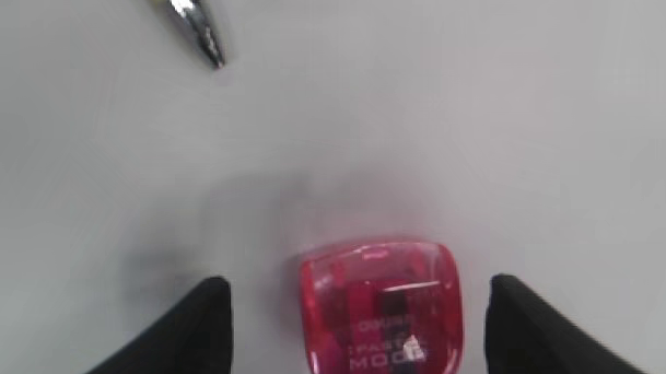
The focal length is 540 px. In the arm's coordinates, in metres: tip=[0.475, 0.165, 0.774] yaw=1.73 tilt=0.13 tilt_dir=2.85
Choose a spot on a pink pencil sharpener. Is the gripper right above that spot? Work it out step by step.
Pink pencil sharpener: pixel (380, 301)
Where the gripper would land: (360, 315)
Offset right in the image ≈ 0.005 m
Offset up in the image ≈ 0.004 m
Image right, in the arm's axes = (cos(yaw), sin(yaw)) = (cos(1.73), sin(1.73)) = (-0.159, 0.987)
Image up, in the arm's axes = (-sin(yaw), cos(yaw)) = (-0.987, -0.159)
Move = offset right · image right + offset up · image up = 0.005 · (-0.159, 0.987) + 0.004 · (-0.987, -0.159) = (-0.005, 0.004) m
Goal = tip + move = (0.475, 0.165) + (-0.005, 0.004) = (0.470, 0.169) m
Length of the move = √((-0.005)² + 0.004²) = 0.006 m
Lined up (within 0.02 m)? 0.006 < 0.02, so yes
